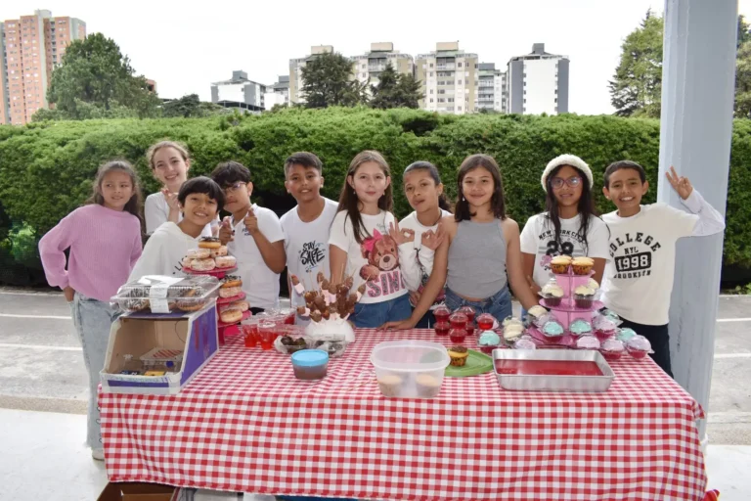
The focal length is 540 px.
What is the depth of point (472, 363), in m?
2.191
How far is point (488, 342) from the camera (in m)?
2.352
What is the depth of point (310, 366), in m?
2.094
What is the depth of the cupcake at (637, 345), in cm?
226.2
